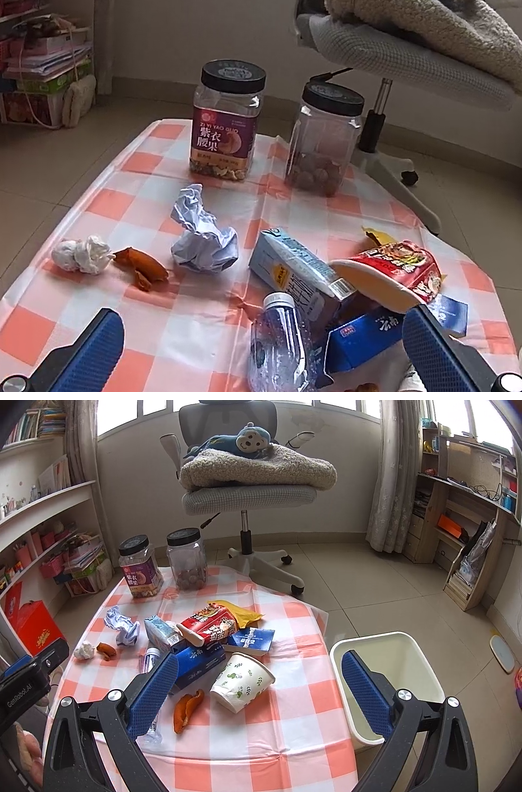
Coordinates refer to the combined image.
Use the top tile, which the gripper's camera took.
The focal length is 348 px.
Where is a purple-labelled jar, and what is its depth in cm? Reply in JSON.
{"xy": [226, 127], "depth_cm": 48.0}
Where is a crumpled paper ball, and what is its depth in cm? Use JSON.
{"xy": [203, 234], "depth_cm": 34.9}
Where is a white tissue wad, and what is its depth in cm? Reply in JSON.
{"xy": [82, 254], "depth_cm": 33.4}
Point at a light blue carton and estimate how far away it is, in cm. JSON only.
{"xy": [294, 268], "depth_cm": 34.9}
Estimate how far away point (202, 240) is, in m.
0.367
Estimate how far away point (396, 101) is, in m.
1.303
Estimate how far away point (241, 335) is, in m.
0.333
